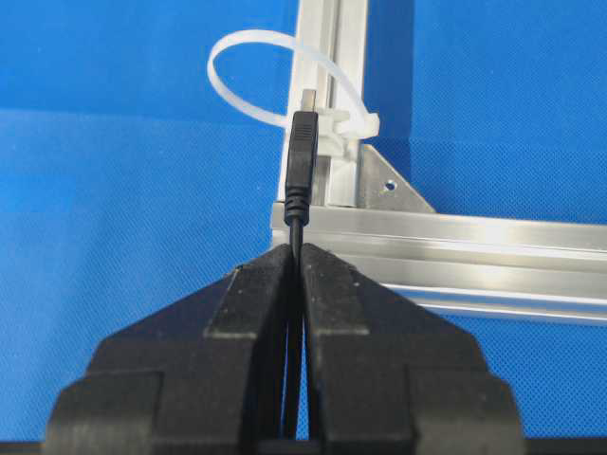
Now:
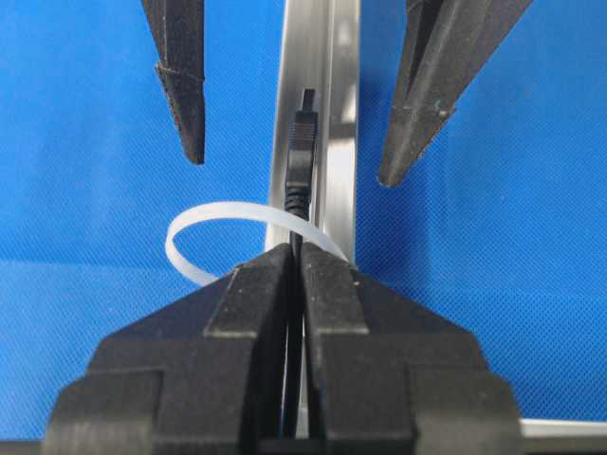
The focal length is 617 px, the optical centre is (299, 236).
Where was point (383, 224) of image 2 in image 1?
[387, 92]
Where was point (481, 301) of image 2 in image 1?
[466, 153]
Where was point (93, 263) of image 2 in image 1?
[145, 118]
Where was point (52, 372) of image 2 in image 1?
[112, 197]
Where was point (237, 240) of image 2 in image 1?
[264, 103]
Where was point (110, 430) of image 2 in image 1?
on the gripper
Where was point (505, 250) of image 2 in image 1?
[489, 115]
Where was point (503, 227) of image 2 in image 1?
[488, 97]
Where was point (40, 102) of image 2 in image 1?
out of view
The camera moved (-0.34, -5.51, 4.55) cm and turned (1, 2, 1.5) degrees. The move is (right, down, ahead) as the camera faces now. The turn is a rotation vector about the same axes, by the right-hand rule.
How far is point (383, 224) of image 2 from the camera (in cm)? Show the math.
In image 1: (387, 92)
Lens distortion: small
With the camera's turn undone = (387, 92) rotated by (-1, -2, -1.5) degrees = (361, 102)
Disparity in y = 102 - 224 = -122 px
Pixels from centre = 102 - 236 = -134 px
Depth = (focal length * move down - pixels from centre * move ahead) / disparity = (617 * (-5.51) - (-134) * 4.55) / (-122) = (-3399.67 - (-609.7)) / (-122) = -2789.97 / (-122) = 22.9 cm
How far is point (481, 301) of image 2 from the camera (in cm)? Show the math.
In image 1: (466, 153)
Lens distortion: small
With the camera's turn undone = (466, 153) rotated by (-1, -2, -1.5) degrees = (441, 161)
Disparity in y = 161 - 301 = -140 px
Pixels from centre = 161 - 236 = -75 px
Depth = (focal length * move down - pixels from centre * move ahead) / disparity = (617 * (-5.51) - (-75) * 4.55) / (-140) = (-3399.67 - (-341.25)) / (-140) = -3058.42 / (-140) = 21.8 cm
